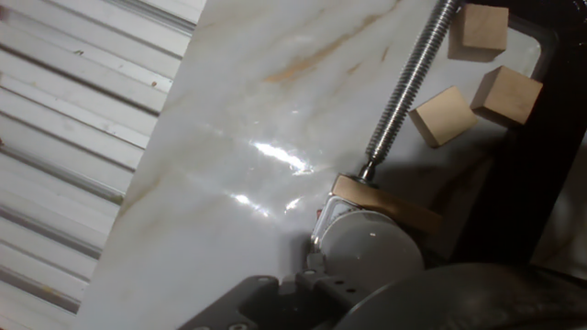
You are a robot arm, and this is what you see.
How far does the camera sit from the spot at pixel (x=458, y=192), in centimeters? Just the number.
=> 30.4
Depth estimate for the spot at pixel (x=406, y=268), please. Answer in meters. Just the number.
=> 0.192
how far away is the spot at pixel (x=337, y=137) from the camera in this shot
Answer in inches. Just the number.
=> 12.1
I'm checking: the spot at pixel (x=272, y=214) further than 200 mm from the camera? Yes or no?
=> Yes
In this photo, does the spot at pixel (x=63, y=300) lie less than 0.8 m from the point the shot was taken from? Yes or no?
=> Yes
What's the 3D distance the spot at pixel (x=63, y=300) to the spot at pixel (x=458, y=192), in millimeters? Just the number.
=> 308
